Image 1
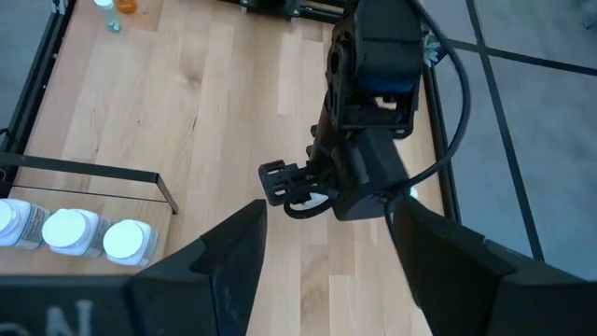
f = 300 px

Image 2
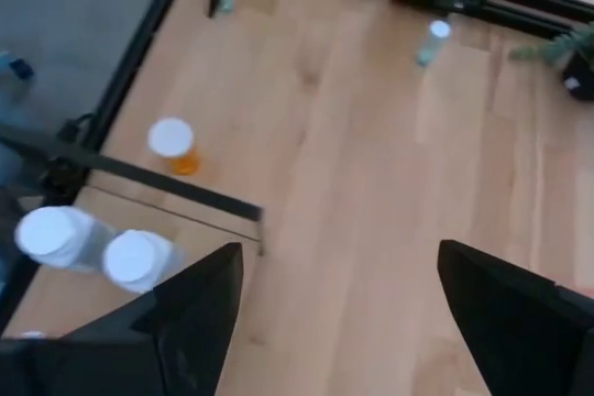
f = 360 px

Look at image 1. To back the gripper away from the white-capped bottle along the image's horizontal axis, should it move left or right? right
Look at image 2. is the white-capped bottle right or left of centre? left
